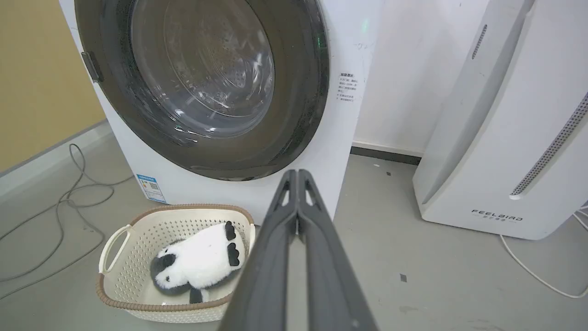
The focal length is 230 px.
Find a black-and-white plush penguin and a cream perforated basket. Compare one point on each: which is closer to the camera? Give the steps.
Black-and-white plush penguin: at (195, 262), depth ~ 49.5 cm
Cream perforated basket: at (166, 224), depth ~ 58.4 cm
Depths: 49.5 < 58.4
Closer to the camera: black-and-white plush penguin
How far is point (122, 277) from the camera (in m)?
0.470
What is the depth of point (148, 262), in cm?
56.2
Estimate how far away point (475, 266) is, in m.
0.627
